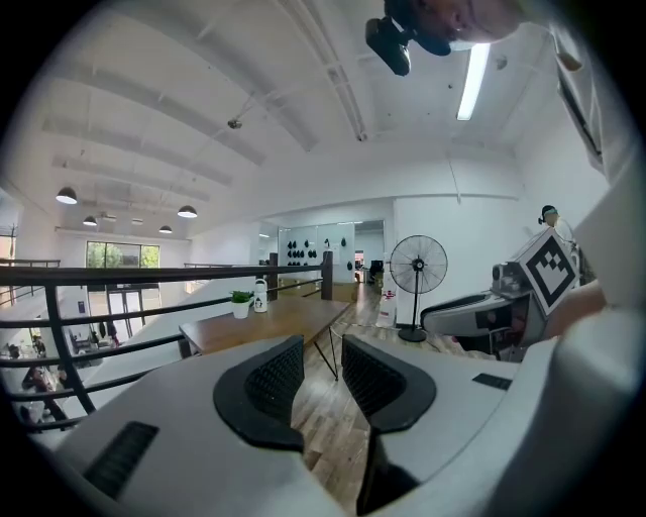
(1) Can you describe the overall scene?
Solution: A fisheye view shows a bright, white-walled indoor space with a high ceiling, seen from an upper level with a dark railing overlooking a lower area. A brown table with a potted plant stands near the railing, and a fan stands by the wall. Two dark gripper fingers reach into the foreground, and people are partly visible on the right.
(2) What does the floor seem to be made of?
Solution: It seems to be made of wood or wood-look planks.
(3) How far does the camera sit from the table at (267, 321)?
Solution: ~0.79 meters
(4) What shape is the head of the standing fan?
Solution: Round
